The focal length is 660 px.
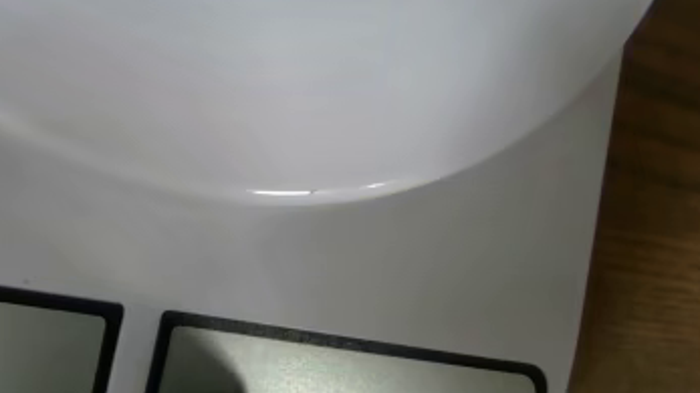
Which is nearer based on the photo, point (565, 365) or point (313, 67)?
point (313, 67)

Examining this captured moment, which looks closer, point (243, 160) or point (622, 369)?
point (243, 160)

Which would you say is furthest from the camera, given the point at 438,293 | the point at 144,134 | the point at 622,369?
the point at 622,369

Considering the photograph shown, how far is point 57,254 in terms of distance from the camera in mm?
84

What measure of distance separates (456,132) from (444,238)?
0.67 inches

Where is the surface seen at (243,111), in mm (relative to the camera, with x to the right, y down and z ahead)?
(-15, -12, 92)

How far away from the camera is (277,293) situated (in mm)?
97

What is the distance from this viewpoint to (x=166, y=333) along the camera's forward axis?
0.090m

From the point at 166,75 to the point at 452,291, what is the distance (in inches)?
2.24

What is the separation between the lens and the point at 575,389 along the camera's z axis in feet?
0.489

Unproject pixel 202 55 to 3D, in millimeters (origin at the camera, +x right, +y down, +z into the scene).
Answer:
(-21, -20, 90)

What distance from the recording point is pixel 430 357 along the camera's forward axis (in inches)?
4.26

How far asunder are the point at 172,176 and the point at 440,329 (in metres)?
0.050

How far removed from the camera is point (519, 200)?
115 millimetres

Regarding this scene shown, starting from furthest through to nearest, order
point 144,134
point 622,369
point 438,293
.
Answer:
point 622,369 → point 438,293 → point 144,134

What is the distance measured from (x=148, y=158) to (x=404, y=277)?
0.146ft

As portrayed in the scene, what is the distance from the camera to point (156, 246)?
0.089 m

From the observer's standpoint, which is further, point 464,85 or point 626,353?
point 626,353

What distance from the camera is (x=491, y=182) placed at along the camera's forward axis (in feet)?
0.369

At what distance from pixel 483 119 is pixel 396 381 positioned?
0.144ft

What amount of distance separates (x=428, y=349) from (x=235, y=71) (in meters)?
0.054

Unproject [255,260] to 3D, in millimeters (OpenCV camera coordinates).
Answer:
(-14, 10, 95)

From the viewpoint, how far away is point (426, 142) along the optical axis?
4.10 inches
